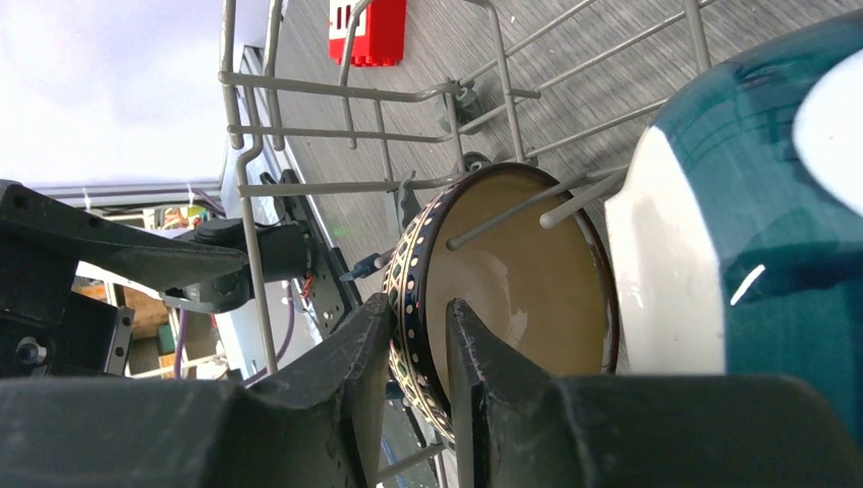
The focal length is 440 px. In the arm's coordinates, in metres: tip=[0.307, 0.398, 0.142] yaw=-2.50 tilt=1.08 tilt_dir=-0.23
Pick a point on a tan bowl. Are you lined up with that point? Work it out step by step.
Tan bowl: pixel (528, 273)
Going straight down, the gripper lands at: (503, 284)
Error right in the picture ~ 0.002 m
Error up in the picture ~ 0.003 m
Picture right, in the arm's axes = (cos(yaw), sin(yaw)) = (cos(-2.50), sin(-2.50)) = (-0.801, -0.598)
Picture up, in the arm's axes = (-sin(yaw), cos(yaw)) = (0.598, -0.801)
Move = error right * picture right + error up * picture up = 0.002 * (-0.801, -0.598) + 0.003 * (0.598, -0.801) = (0.000, -0.004) m
Target = tip + move = (0.307, 0.398) + (0.000, -0.004) = (0.307, 0.394) m
Length of the move = sqrt(0.000**2 + (-0.004)**2) = 0.004 m
Lined up (within 0.02 m)? 0.004 < 0.02, so yes
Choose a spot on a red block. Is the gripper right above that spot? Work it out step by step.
Red block: pixel (379, 43)
Going straight down, the gripper lands at: (503, 284)
Error right in the picture ~ -0.173 m
Error up in the picture ~ 0.147 m
Picture right, in the arm's axes = (cos(yaw), sin(yaw)) = (cos(-2.50), sin(-2.50)) = (-0.801, -0.598)
Picture up, in the arm's axes = (-sin(yaw), cos(yaw)) = (0.598, -0.801)
Move = error right * picture right + error up * picture up = -0.173 * (-0.801, -0.598) + 0.147 * (0.598, -0.801) = (0.226, -0.014) m
Target = tip + move = (0.307, 0.398) + (0.226, -0.014) = (0.533, 0.384) m
Length of the move = sqrt(0.226**2 + (-0.014)**2) = 0.226 m
Lined up (within 0.02 m)? 0.226 >= 0.02, so no
